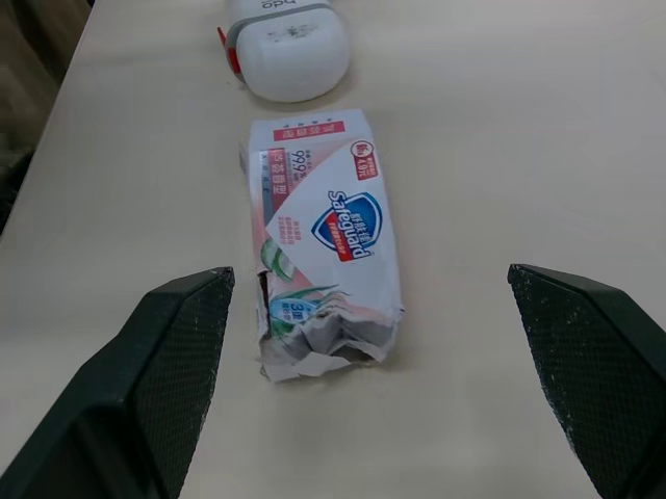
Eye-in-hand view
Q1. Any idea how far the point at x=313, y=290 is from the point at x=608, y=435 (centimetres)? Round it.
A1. It comes to 9 centimetres.

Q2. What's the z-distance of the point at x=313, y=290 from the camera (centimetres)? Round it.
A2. It's 14 centimetres away.

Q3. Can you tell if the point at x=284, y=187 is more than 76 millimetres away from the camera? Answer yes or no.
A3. yes

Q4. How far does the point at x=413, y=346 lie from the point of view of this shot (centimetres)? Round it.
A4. Somewhere near 16 centimetres.

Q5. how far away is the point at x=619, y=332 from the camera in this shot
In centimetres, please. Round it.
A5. The depth is 6 centimetres.

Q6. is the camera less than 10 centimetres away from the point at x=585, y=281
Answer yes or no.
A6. yes

